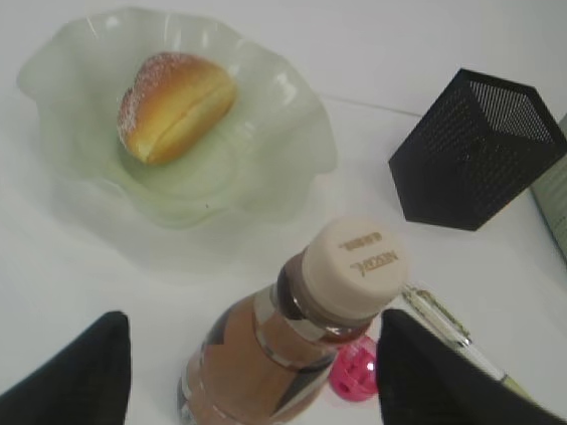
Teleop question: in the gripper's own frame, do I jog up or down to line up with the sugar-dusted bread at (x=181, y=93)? Up.
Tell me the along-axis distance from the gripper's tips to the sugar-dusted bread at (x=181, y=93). 241 millimeters.
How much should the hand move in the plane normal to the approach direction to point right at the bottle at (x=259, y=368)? 3 millimeters right, then 51 millimeters down.
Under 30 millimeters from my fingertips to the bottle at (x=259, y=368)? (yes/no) No.
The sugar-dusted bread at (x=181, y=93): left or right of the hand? Left.
